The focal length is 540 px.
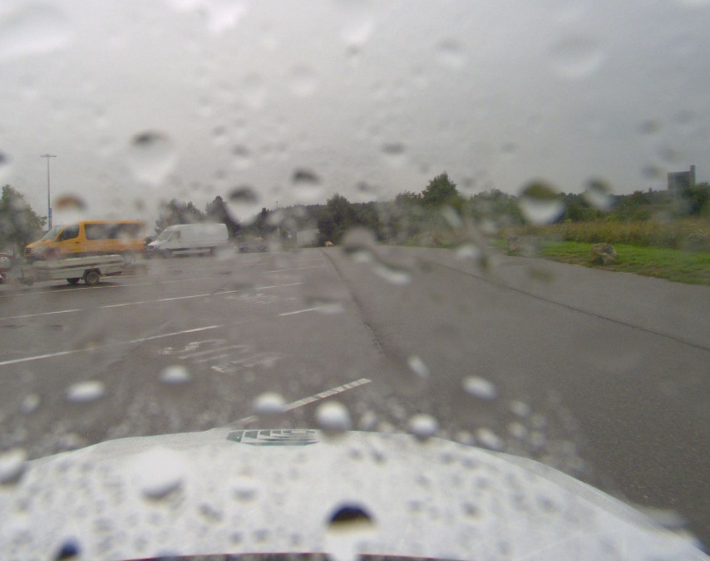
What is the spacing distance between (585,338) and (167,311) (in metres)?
6.59

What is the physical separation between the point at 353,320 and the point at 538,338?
8.62 feet

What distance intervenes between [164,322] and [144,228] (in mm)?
19964

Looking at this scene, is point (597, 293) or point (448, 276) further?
point (448, 276)

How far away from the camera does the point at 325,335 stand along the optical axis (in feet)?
23.7

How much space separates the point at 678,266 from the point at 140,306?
1154cm

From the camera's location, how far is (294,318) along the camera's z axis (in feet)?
28.5

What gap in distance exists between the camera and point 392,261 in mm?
20659

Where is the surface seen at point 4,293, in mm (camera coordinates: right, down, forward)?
(-8958, 384, 12574)

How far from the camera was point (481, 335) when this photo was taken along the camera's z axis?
287 inches

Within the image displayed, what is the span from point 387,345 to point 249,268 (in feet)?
44.2

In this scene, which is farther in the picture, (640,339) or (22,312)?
(22,312)

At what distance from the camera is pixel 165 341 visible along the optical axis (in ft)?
22.9

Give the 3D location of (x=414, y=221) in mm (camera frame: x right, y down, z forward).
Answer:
(7425, -7959, 74364)

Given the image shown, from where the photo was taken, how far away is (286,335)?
24.7 ft

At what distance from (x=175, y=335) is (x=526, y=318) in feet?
16.6

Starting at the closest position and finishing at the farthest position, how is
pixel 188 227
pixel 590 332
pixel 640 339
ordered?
pixel 640 339 < pixel 590 332 < pixel 188 227

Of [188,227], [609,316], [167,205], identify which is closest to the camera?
[609,316]

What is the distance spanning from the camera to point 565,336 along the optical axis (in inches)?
281

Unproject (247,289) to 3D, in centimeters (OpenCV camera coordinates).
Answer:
(-269, 21, 1304)

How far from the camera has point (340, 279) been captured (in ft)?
50.1

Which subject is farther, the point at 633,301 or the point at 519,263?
the point at 519,263

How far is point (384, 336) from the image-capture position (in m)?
7.34
